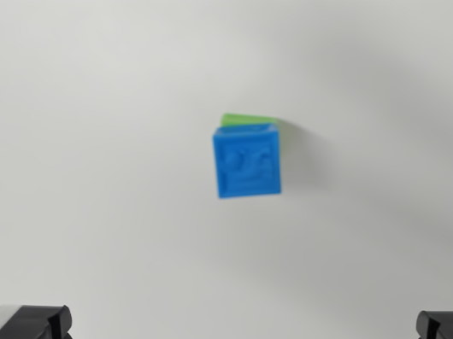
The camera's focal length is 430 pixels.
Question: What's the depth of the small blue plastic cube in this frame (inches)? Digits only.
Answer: 14.1

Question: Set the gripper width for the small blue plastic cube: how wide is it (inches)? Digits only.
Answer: 2.1

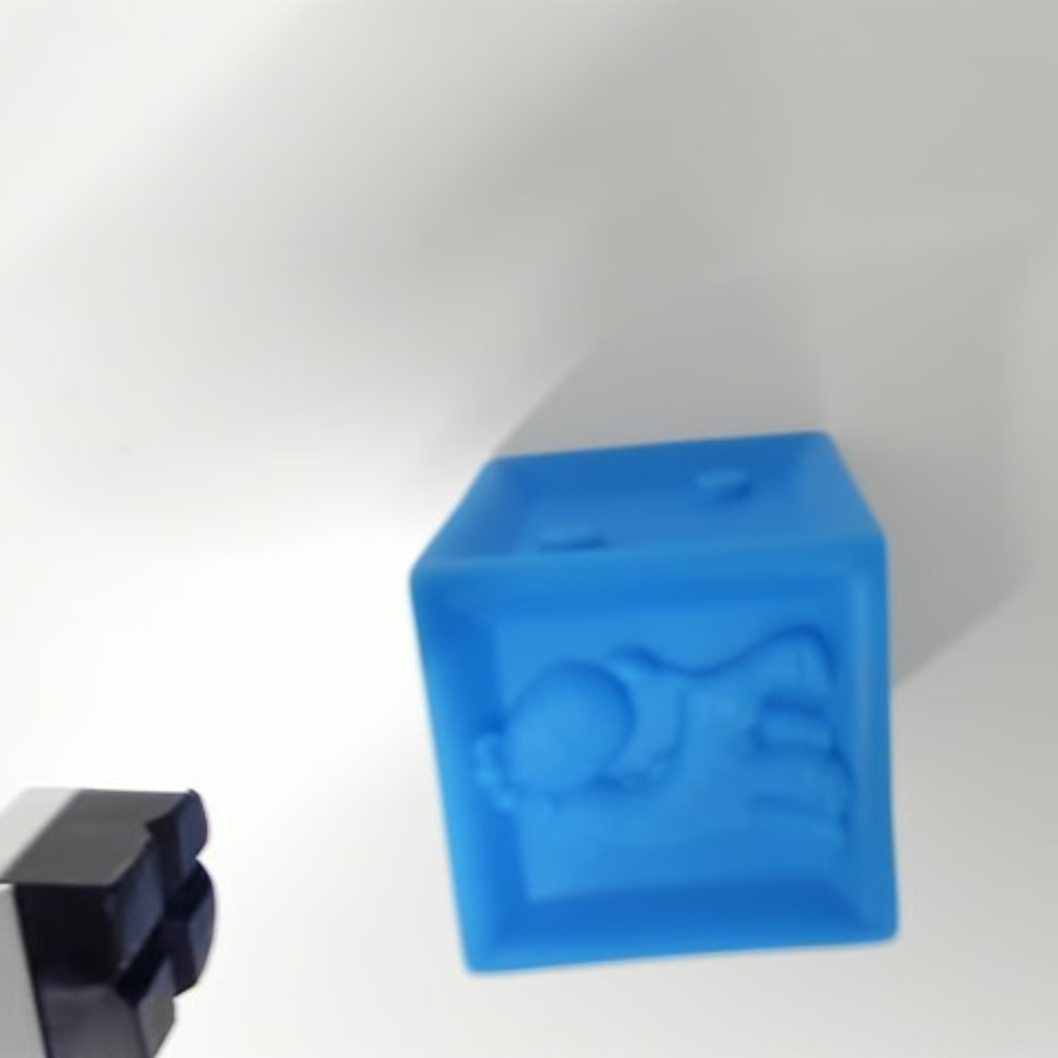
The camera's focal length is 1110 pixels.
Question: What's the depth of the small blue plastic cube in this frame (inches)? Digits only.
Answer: 5.0

